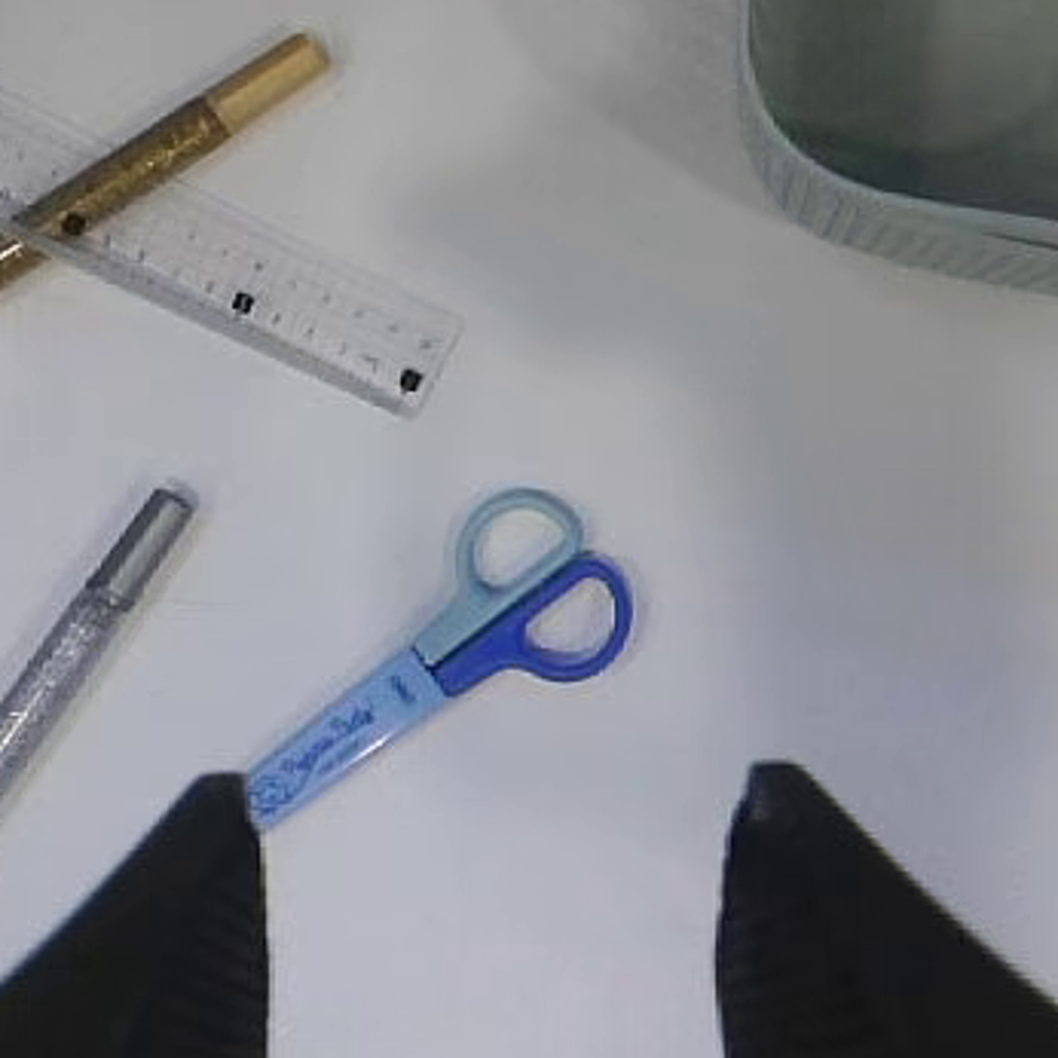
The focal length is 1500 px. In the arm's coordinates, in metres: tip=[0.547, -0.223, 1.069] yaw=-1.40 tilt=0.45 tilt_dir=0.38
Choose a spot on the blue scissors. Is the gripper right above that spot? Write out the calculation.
Blue scissors: pixel (429, 677)
Spot straight below the gripper: (569, 608)
Gap right in the image ~ -0.037 m
Gap up in the image ~ -0.018 m
Image right, in the arm's axes = (cos(yaw), sin(yaw)) = (cos(-1.40), sin(-1.40)) = (0.170, -0.985)
Image up, in the arm's axes = (-sin(yaw), cos(yaw)) = (0.985, 0.170)
Move = gap right * image right + gap up * image up = -0.037 * (0.170, -0.985) + (-0.018) * (0.985, 0.170) = (-0.024, 0.033) m
Target = tip + move = (0.547, -0.223) + (-0.024, 0.033) = (0.523, -0.190) m
Length of the move = sqrt((-0.024)**2 + 0.033**2) = 0.041 m
Lined up (within 0.02 m)? 0.041 >= 0.02, so no
